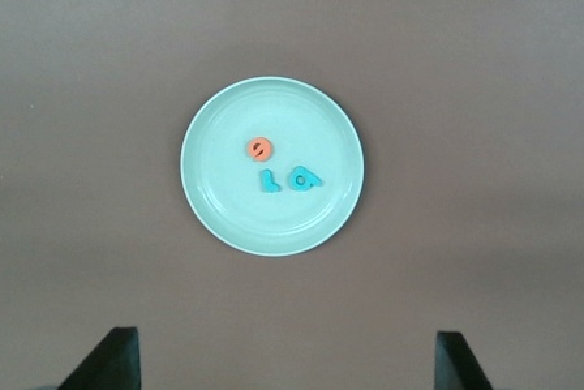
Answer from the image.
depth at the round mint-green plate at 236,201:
57.0 centimeters
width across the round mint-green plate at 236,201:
19.7 centimeters
